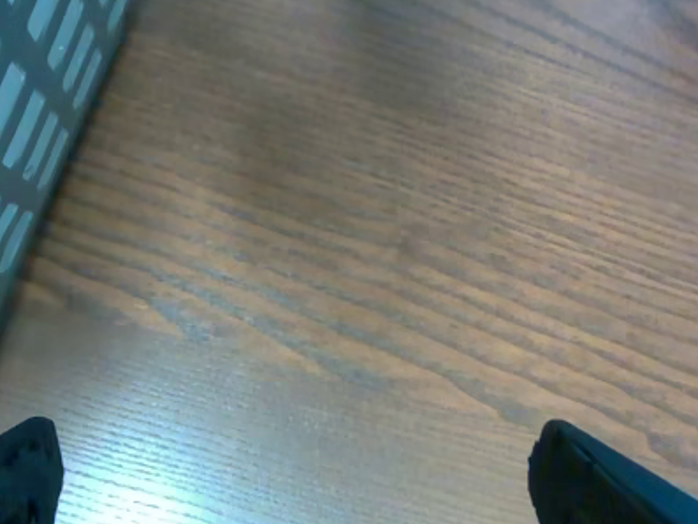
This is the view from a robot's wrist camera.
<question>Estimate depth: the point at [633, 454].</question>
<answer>About 306 mm.</answer>
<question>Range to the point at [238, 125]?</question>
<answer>About 284 mm.</answer>
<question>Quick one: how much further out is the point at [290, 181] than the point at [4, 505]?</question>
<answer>About 210 mm.</answer>
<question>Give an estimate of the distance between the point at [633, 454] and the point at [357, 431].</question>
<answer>About 143 mm.</answer>
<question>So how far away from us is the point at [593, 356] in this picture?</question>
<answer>About 307 mm.</answer>
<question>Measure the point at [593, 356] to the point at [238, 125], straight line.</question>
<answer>About 216 mm.</answer>
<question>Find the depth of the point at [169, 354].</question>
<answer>About 269 mm.</answer>
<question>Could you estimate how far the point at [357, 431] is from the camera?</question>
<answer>About 282 mm.</answer>
